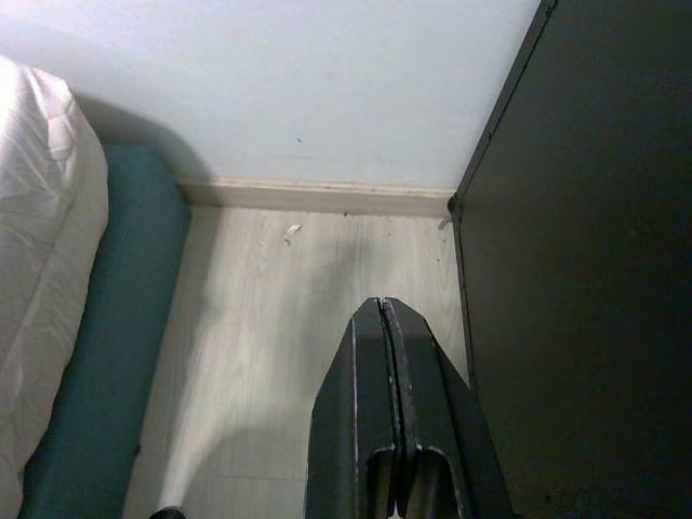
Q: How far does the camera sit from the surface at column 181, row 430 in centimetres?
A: Approx. 64.8 cm
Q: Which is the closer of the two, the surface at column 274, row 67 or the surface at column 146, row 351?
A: The surface at column 274, row 67
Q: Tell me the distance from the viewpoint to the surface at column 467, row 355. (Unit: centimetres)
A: Approx. 66.4 cm
